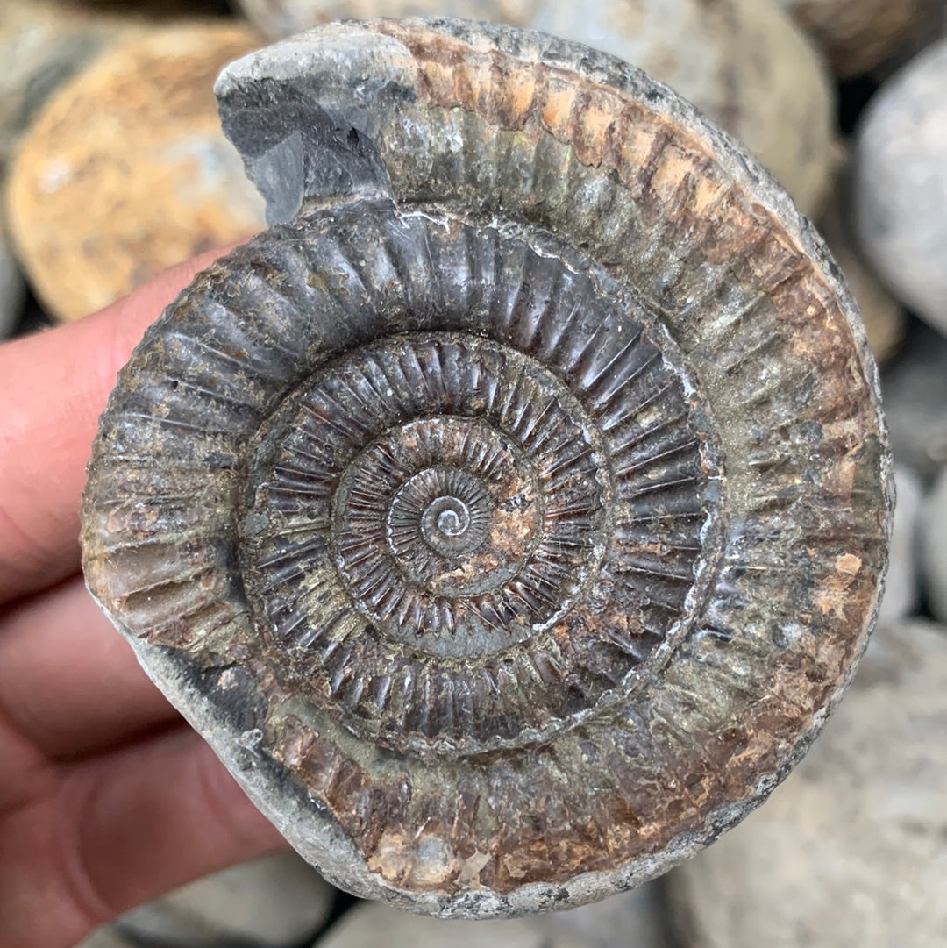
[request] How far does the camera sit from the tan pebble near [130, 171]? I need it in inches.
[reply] 7.4 in
